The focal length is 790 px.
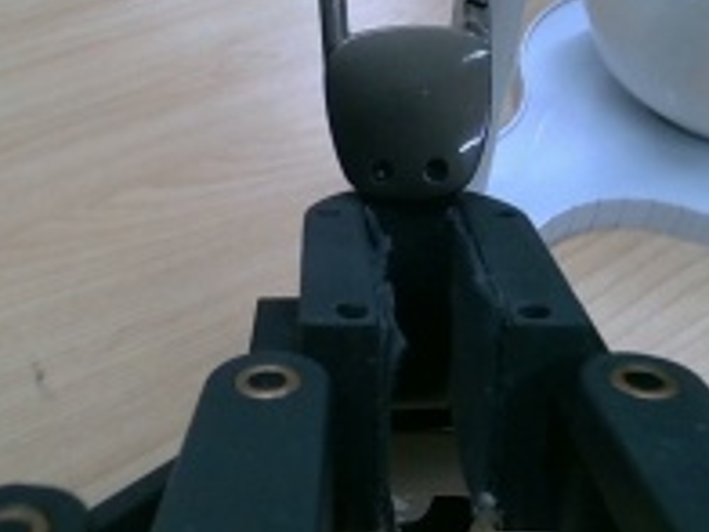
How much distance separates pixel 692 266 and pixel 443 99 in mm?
216

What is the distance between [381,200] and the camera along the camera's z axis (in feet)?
0.38

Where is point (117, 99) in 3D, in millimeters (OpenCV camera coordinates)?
(-104, -73, 337)

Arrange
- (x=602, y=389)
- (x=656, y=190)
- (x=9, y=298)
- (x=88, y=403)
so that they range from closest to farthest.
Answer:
(x=602, y=389), (x=88, y=403), (x=9, y=298), (x=656, y=190)

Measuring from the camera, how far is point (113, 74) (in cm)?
34.8

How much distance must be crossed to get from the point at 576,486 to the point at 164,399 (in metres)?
0.19

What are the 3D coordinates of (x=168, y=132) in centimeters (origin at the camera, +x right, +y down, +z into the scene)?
(-7.9, -5.6, 32.5)

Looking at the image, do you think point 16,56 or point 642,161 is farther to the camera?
point 16,56

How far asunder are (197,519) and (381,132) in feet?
0.22

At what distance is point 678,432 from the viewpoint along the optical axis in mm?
66

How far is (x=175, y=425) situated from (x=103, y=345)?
1.55 inches

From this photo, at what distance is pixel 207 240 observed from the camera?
0.946 feet

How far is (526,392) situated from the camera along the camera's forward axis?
0.265ft

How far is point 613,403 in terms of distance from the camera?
0.07 metres

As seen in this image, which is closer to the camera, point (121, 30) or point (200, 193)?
point (200, 193)

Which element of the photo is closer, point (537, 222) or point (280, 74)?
point (537, 222)

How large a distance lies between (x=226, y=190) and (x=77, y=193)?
57 mm

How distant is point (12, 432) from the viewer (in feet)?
0.77

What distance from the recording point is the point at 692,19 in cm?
26.0

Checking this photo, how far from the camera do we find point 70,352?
0.835 feet

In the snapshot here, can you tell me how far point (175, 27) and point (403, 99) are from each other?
0.975 ft

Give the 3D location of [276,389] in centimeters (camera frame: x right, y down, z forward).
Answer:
(-0.7, 1.1, 7.3)

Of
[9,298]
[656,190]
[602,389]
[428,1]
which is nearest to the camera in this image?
[602,389]
